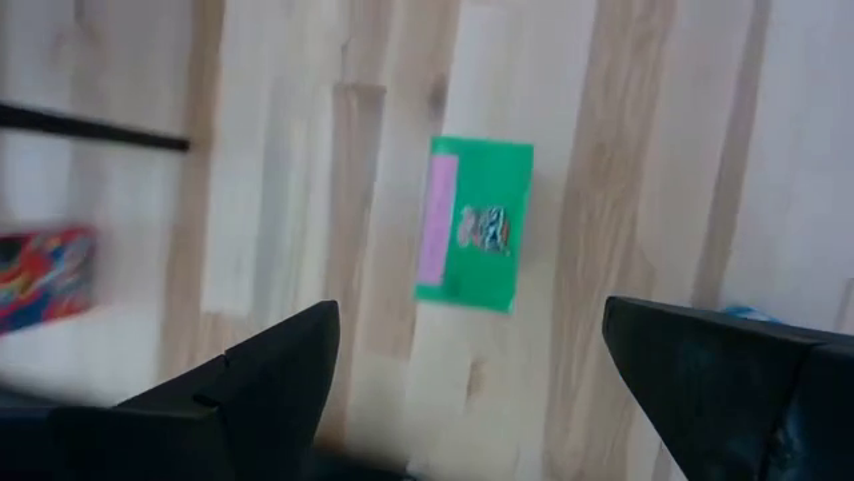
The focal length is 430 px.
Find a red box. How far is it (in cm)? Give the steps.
Position in the image: (48, 253)
Edge pixels: (48, 227), (48, 319)
Size in the image = 319 - 227 = 92 px
Physical size ≈ 7.1 cm
Distance = focal length × physical size / size in the image = 430 × 7.1 / 92 = 33.2 cm
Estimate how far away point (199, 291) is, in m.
0.35
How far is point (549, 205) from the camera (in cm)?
29.2
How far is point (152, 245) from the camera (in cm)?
35.0
